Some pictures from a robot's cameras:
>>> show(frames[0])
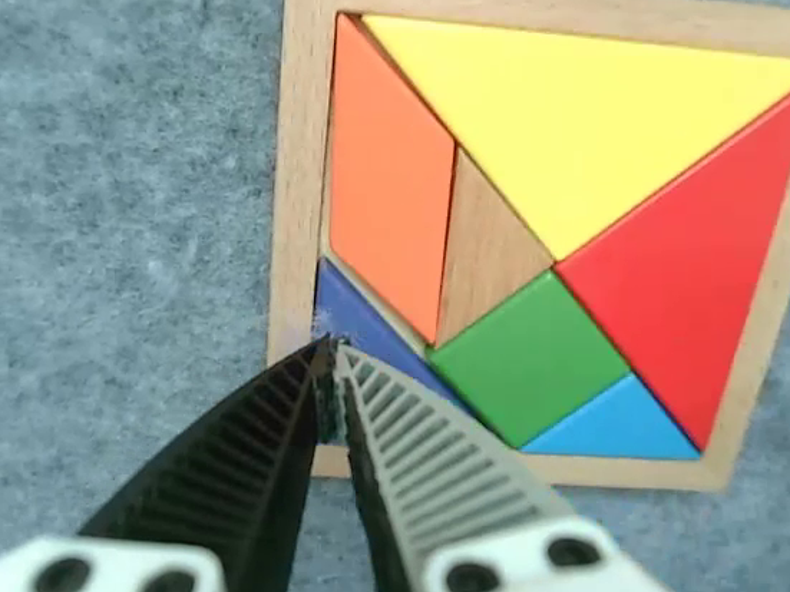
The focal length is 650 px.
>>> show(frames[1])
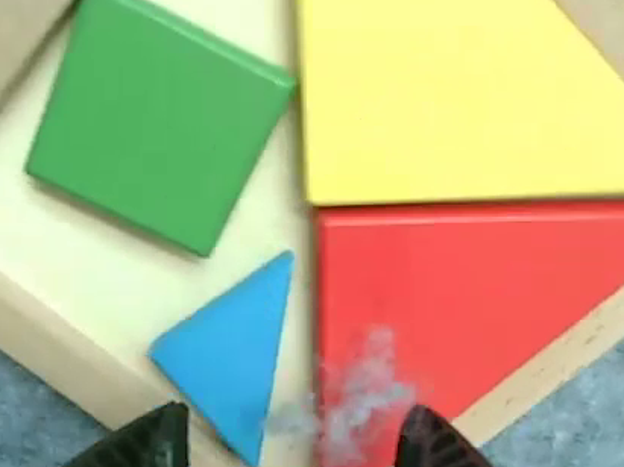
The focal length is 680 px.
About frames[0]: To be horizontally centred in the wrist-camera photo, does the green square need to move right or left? left
